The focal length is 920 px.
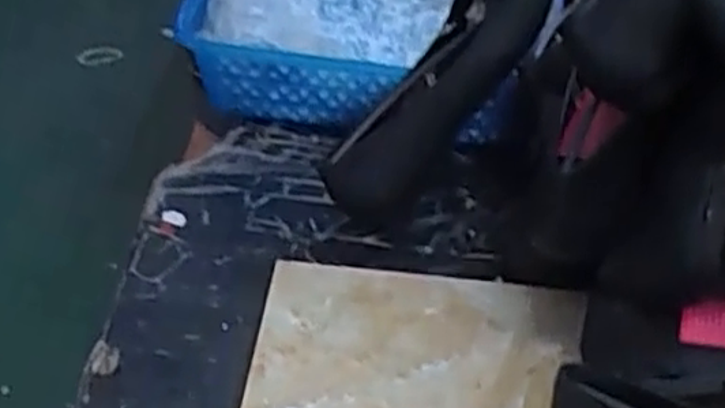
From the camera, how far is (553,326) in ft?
1.933

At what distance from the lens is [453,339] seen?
581 mm

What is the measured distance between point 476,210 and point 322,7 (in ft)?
0.785

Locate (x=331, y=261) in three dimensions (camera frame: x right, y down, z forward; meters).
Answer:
(-0.021, 0.040, 0.649)

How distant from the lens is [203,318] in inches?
23.38

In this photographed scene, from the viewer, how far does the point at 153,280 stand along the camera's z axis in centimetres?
62.2

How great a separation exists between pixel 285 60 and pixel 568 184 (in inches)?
12.74

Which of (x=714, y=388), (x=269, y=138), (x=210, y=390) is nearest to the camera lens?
(x=714, y=388)

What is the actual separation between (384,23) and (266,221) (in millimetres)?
245

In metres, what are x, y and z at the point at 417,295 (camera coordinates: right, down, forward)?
(0.037, 0.061, 0.612)

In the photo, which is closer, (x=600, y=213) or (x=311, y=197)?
(x=600, y=213)

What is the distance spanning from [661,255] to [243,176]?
335mm

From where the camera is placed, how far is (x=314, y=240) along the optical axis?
2.189 feet

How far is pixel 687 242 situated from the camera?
1.655ft

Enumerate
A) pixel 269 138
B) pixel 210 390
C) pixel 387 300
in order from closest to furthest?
pixel 210 390 < pixel 387 300 < pixel 269 138

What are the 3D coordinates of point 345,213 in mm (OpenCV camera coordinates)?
(-12, 7, 679)

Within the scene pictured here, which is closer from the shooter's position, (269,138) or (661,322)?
(661,322)

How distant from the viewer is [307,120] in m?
0.801

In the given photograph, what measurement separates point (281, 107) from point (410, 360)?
305 mm

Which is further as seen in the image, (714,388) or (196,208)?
(196,208)

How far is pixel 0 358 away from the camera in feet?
5.156

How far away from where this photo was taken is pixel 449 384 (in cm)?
54.8
